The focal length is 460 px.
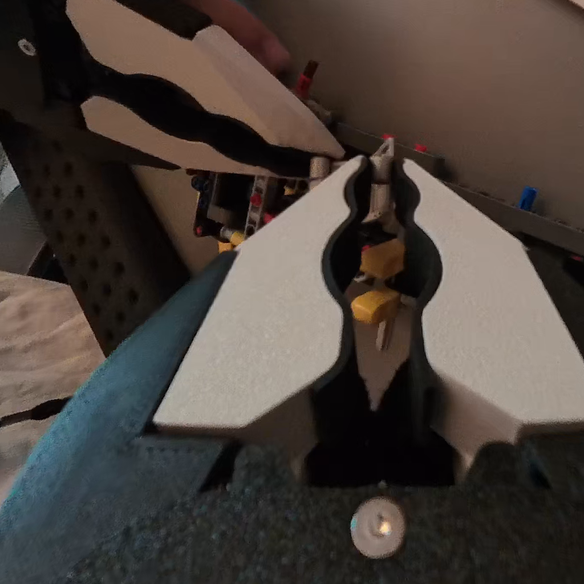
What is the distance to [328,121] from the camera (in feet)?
0.662

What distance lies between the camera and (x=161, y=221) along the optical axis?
318 millimetres

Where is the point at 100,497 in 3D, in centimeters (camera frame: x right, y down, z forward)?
(-2.2, 2.4, 6.7)

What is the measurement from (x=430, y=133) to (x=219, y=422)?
15.1 centimetres

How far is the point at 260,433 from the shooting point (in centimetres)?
7.0

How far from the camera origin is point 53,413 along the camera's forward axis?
37.2cm

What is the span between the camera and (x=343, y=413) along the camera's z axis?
0.080 meters

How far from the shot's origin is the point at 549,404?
0.063 meters

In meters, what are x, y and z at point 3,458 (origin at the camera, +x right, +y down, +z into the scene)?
(-0.170, 0.096, 0.354)

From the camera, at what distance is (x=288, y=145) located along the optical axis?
0.164 meters

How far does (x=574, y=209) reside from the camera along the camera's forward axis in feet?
0.477

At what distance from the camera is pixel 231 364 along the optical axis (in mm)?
79

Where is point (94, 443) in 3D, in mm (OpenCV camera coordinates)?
(-25, 19, 73)
